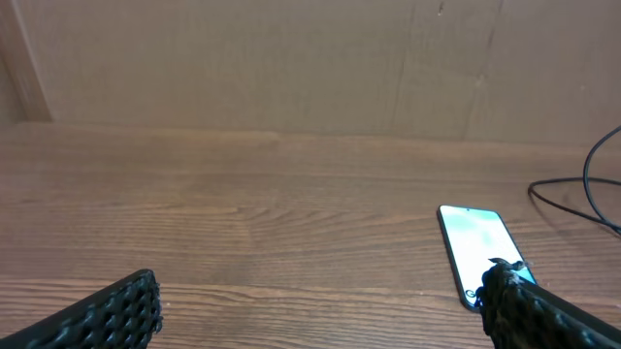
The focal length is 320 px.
How far should I advance the hand so its fingertips are level with the phone?
(a) 0.214 metres
(b) 0.378 metres
(c) 0.670 metres
a
do i go right to grab the phone?
(a) Yes
(b) No
a
